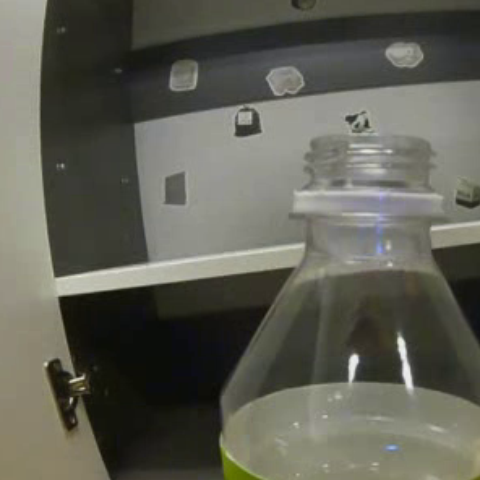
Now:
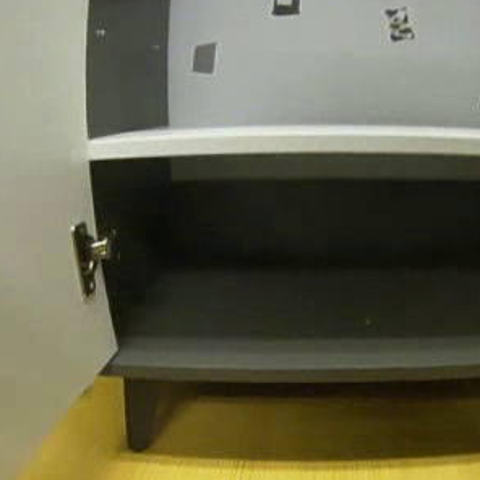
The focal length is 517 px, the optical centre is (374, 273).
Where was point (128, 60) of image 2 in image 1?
[97, 195]
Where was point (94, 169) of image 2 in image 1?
[66, 304]
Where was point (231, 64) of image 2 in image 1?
[202, 192]
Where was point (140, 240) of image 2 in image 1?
[130, 382]
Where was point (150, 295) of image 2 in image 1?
[143, 433]
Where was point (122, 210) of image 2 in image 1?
[105, 342]
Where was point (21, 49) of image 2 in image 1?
out of view
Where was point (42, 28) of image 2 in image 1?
out of view
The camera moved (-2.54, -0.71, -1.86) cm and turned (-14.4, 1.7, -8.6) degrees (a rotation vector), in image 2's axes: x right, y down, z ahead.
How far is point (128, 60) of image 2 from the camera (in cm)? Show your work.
Match in image 1: (97, 195)
Lens distortion: too large to triangulate
Estimated depth ≈ 44.9 cm
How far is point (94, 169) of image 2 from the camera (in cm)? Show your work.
Match in image 1: (66, 304)
Lens distortion: too large to triangulate
Estimated depth ≈ 36.8 cm
